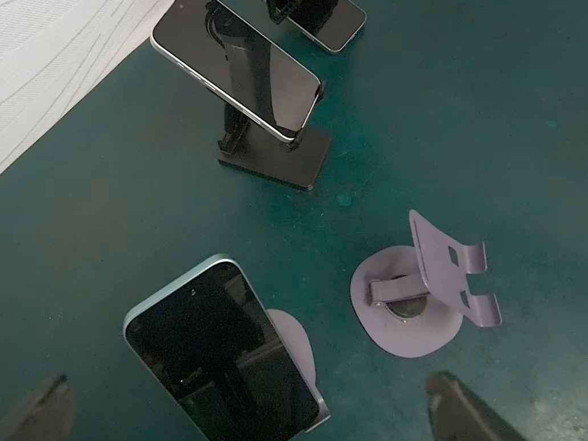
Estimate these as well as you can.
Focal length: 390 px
**Question:** If the robot must leave behind whichever item appears nearer the bottom of the photo, which of the silver phone at 215,45 or the propped phone at 200,331 does it take?
a. the propped phone b. the silver phone
**Answer:** b

**Question:** If a torch held at the camera lights two identical objects, which ends up lit more weakly, the propped phone at 200,331 or the silver phone at 215,45?
a. the silver phone b. the propped phone
**Answer:** a

